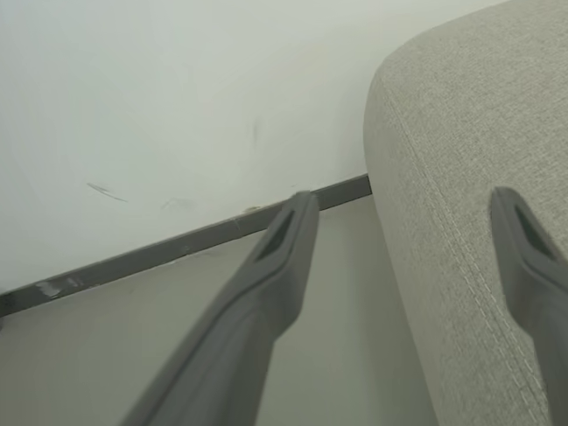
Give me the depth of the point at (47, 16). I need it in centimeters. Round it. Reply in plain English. 62 cm or so.
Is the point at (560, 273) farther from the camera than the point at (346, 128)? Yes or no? No.
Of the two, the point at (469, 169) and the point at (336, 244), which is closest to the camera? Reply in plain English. The closer one is the point at (469, 169).
